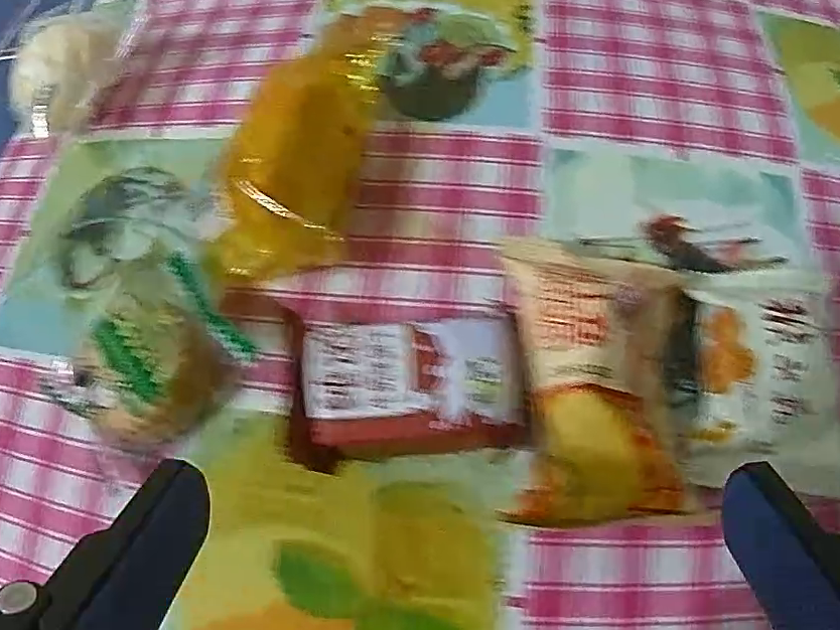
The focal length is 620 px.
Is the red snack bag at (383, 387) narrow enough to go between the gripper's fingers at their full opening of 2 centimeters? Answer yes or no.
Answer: No.
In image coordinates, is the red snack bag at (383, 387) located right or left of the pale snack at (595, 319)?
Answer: left
